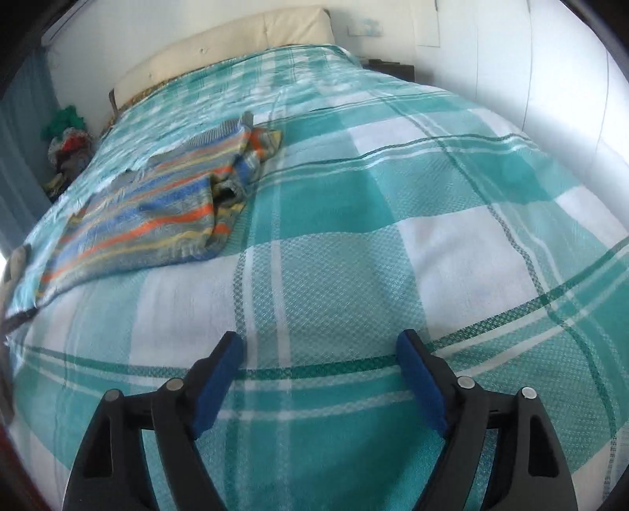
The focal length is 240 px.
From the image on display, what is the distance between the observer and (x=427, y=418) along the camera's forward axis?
0.062 m

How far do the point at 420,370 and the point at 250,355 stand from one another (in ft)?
0.226

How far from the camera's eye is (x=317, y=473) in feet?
0.206

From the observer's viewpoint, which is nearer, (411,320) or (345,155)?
(411,320)

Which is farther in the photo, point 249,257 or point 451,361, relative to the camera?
point 249,257

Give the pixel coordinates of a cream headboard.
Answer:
[220, 47]

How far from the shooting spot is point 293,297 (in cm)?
11.2

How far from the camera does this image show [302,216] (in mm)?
148

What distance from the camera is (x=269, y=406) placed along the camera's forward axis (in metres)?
0.082

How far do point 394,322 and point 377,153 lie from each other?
15.0 centimetres

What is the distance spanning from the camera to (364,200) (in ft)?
0.490

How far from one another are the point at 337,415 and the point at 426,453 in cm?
3.7

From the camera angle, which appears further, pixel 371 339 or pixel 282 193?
pixel 282 193

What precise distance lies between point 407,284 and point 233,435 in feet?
0.329

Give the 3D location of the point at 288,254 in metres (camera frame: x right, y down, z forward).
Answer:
(-0.016, -0.008, 0.129)

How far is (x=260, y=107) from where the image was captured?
1.252ft

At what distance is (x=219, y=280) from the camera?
0.125 m

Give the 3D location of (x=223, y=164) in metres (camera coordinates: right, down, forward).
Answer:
(-0.097, -0.108, 0.218)
